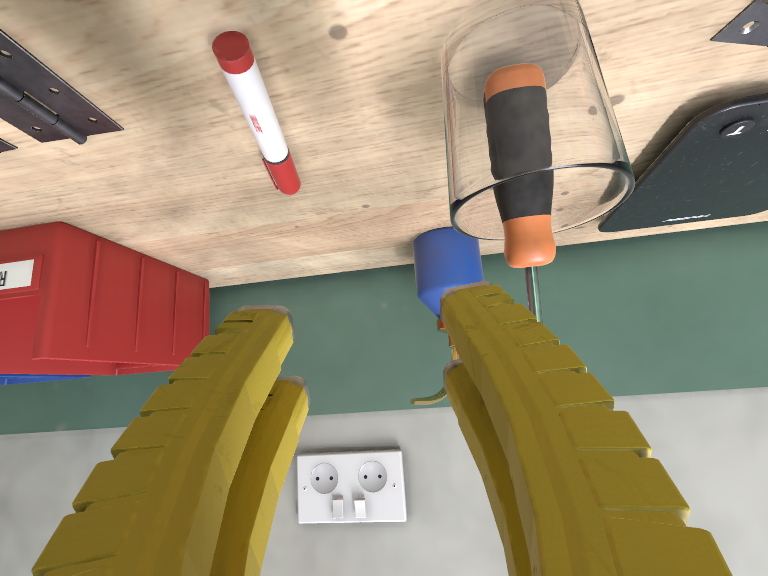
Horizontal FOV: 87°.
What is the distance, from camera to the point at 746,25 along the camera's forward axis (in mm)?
208

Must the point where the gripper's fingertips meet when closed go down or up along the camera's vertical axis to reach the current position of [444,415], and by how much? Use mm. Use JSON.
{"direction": "down", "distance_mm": 146}

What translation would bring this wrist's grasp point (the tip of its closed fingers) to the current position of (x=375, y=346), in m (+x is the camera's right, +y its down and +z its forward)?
(-0.008, 0.059, 0.431)

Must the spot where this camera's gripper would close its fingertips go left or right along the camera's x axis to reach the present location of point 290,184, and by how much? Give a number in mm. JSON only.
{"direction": "left", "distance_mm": 65}

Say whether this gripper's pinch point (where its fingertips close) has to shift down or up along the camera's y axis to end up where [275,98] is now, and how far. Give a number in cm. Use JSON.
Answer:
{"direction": "up", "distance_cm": 13.4}

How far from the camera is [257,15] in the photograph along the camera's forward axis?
7.22 inches

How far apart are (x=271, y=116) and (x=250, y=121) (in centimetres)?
1.2

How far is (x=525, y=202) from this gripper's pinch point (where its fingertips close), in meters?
0.113

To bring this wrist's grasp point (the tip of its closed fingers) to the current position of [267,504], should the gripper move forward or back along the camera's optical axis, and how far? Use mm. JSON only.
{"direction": "back", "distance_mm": 35}

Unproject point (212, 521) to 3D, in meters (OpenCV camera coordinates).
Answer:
(-0.032, 0.044, 0.077)

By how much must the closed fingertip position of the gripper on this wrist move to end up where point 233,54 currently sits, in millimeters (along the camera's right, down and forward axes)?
(-65, -132, 42)

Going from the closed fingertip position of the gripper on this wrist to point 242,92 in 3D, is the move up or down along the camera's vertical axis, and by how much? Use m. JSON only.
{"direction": "up", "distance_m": 0.124}

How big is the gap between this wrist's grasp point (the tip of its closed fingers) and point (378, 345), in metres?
0.434

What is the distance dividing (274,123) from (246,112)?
0.020 meters

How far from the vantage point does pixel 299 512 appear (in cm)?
53.8

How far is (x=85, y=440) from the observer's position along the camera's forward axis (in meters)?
0.629

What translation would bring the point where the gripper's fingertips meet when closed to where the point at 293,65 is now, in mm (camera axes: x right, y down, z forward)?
(-43, -141, 68)

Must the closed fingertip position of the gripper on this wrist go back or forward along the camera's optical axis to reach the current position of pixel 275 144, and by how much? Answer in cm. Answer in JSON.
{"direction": "forward", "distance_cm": 10.8}

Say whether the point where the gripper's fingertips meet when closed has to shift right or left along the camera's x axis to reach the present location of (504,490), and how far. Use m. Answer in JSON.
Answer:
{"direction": "right", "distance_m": 0.034}

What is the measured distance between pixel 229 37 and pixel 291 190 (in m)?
0.126
